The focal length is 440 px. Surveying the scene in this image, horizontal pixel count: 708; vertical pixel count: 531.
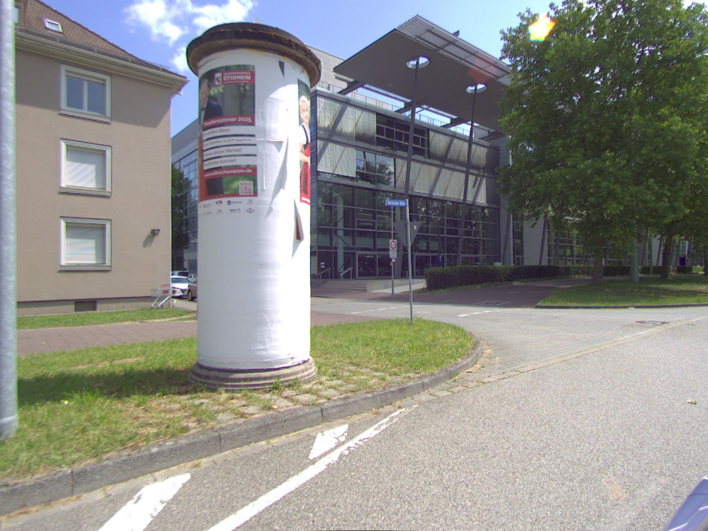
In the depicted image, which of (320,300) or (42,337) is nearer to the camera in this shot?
(42,337)

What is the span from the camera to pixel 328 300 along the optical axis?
2525 cm

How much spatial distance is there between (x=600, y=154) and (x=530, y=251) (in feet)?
110

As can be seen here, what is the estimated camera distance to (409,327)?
10.5 metres

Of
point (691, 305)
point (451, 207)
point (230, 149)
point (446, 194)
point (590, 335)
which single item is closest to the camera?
point (230, 149)

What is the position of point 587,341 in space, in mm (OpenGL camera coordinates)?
(4700, -1461, -8711)

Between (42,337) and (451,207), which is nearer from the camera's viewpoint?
(42,337)

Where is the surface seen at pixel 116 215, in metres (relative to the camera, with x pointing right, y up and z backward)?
(-10.03, 2.04, -18.84)

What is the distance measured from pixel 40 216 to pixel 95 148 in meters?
3.36

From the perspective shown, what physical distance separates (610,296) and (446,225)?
106 feet

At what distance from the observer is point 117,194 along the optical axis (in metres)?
18.8

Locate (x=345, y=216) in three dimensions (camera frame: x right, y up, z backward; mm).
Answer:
(-1148, 6714, -62845)

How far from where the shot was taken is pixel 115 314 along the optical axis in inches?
615

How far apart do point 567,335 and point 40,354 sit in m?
10.2

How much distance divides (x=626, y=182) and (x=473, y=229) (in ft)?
99.6

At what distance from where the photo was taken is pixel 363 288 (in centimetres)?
3306

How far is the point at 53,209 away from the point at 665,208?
90.6 feet

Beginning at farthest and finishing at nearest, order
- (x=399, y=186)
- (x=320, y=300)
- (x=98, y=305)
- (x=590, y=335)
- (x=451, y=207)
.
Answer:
1. (x=451, y=207)
2. (x=399, y=186)
3. (x=320, y=300)
4. (x=98, y=305)
5. (x=590, y=335)

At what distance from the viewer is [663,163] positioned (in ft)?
74.0

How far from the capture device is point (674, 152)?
2257 centimetres

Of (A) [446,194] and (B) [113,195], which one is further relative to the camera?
(A) [446,194]

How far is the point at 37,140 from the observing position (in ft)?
56.3

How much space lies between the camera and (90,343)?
30.0ft
